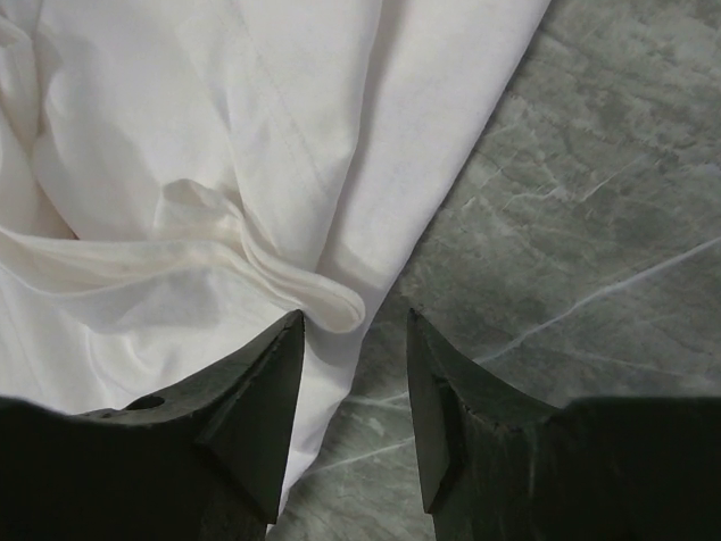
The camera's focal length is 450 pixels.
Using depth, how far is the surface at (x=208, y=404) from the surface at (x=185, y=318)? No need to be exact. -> ~0.11 m
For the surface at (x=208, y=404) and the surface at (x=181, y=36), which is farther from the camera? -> The surface at (x=181, y=36)
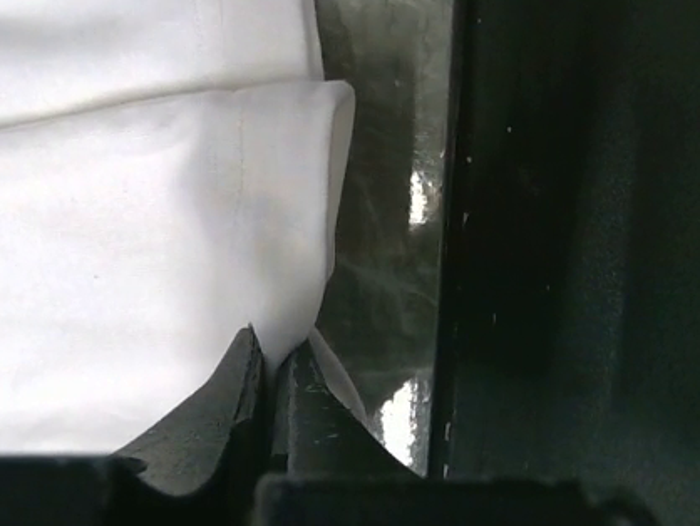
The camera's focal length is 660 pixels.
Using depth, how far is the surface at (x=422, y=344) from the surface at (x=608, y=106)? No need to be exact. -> ~0.07 m
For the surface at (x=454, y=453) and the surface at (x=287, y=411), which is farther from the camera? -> The surface at (x=454, y=453)
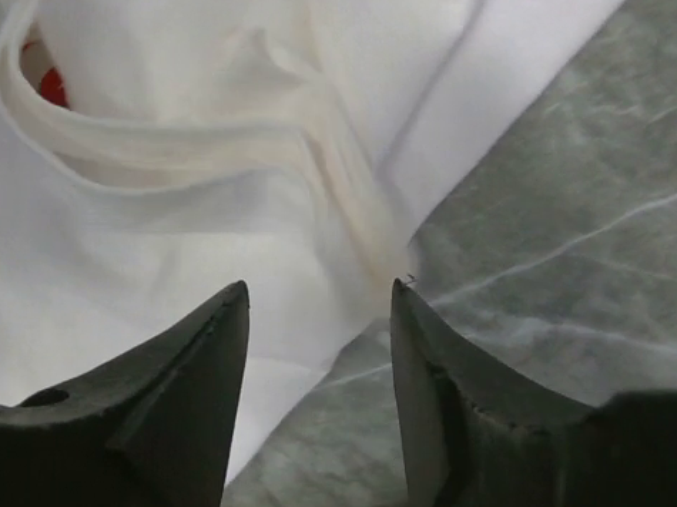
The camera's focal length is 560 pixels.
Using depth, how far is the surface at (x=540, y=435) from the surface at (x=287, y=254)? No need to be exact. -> ~0.15 m
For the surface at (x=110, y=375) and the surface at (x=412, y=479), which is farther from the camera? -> The surface at (x=412, y=479)
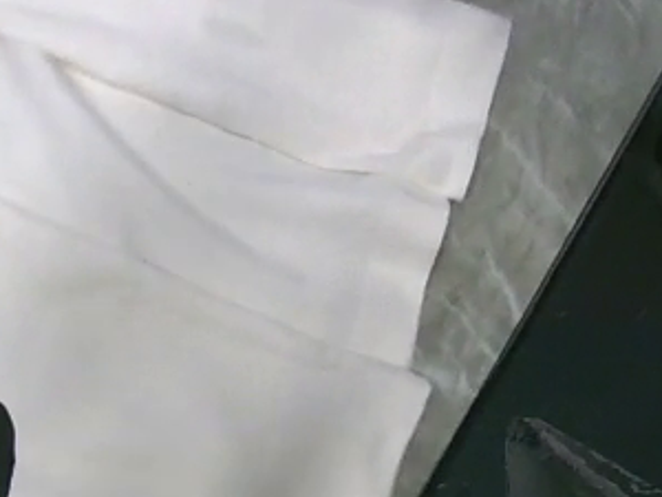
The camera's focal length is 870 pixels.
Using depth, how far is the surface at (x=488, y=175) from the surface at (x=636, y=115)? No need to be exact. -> ~0.08 m
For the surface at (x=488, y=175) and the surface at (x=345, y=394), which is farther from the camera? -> The surface at (x=488, y=175)
